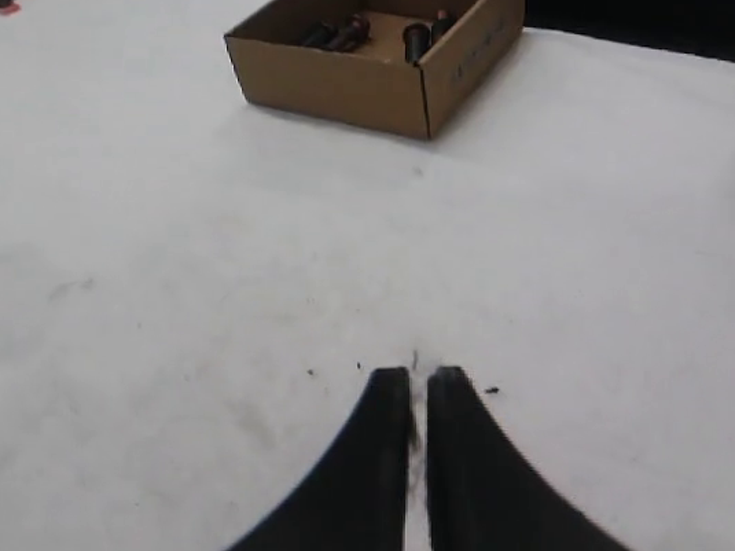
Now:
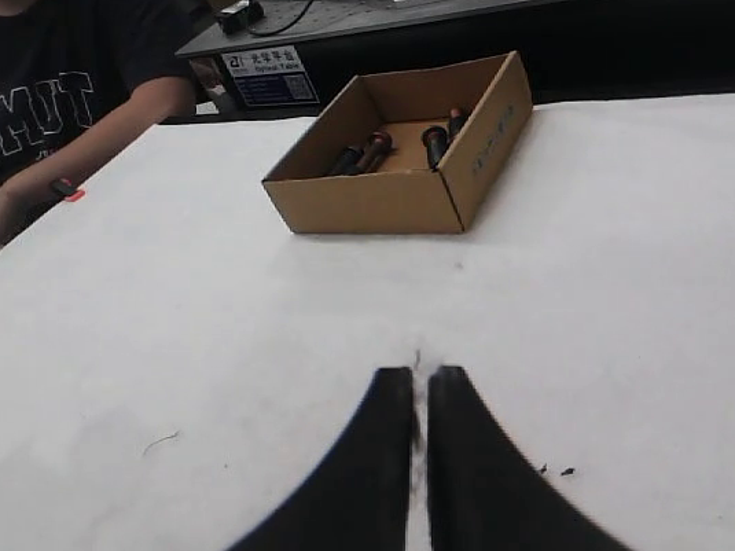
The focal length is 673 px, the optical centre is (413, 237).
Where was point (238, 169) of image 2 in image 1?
[195, 21]
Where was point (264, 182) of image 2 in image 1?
[227, 37]
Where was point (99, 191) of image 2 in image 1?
[37, 10]
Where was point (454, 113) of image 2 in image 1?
[441, 14]
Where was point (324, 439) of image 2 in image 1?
[250, 315]
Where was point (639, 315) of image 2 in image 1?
[589, 255]
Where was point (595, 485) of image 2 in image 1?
[515, 407]
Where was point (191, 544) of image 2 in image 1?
[91, 393]
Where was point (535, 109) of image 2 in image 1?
[524, 30]
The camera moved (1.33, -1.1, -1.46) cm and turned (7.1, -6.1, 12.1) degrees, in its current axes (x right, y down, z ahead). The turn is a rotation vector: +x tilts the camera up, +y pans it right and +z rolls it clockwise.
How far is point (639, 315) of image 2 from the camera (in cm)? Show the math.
Match in image 1: (589, 255)
Lens distortion: small
Corrected for the turn = (589, 255) rotated by (-7.1, 6.1, -12.1) degrees = (678, 294)
Disparity in x = 678 - 639 = 39 px
Pixels from centre = 678 - 413 = 265 px
Depth = (focal length * move right - pixels from centre * move ahead) / disparity = (673 * 1.33 - 265 * (-1.46)) / 39 = (895.09 - (-386.9)) / 39 = 1281.99 / 39 = 32.9 cm
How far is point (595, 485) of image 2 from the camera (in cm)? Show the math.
Match in image 1: (515, 407)
Lens distortion: small
Corrected for the turn = (515, 407) rotated by (-7.1, 6.1, -12.1) degrees = (640, 469)
Disparity in x = 640 - 595 = 45 px
Pixels from centre = 640 - 413 = 227 px
Depth = (focal length * move right - pixels from centre * move ahead) / disparity = (673 * 1.33 - 227 * (-1.46)) / 45 = (895.09 - (-331.42)) / 45 = 1226.51 / 45 = 27.3 cm
